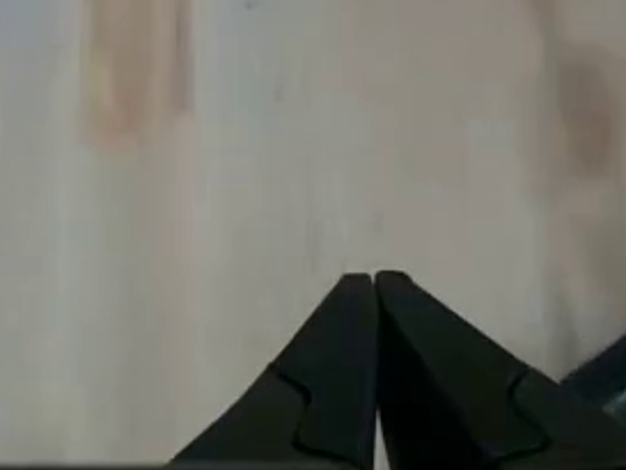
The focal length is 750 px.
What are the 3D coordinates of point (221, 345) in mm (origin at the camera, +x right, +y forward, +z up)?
(-23, 192, -28)

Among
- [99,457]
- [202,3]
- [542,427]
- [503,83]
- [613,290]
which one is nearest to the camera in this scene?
[542,427]

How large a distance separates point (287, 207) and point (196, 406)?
55 millimetres

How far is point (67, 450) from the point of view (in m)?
0.203

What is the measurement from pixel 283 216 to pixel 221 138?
0.107 feet

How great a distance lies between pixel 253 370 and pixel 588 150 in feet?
0.311

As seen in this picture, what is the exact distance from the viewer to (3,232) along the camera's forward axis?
0.236 m

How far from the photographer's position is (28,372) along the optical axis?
217 millimetres

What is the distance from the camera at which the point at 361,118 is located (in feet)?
0.631

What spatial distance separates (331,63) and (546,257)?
7.9cm

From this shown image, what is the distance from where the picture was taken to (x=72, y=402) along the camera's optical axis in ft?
0.679

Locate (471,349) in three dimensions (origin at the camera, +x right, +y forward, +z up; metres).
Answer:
(0.017, 0.079, -0.012)

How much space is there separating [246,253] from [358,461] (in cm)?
13.8

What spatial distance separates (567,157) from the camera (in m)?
0.167

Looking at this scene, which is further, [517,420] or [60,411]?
[60,411]

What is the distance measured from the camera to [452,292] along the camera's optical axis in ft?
0.558

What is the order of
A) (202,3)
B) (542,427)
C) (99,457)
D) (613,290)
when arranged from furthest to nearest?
(202,3)
(99,457)
(613,290)
(542,427)

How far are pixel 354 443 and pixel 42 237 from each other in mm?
188

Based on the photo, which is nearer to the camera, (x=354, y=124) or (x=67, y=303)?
(x=354, y=124)

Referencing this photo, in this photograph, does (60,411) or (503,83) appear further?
(60,411)

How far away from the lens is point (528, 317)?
0.530ft

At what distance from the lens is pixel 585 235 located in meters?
0.161

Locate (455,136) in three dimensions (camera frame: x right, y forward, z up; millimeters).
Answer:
(35, 180, 24)
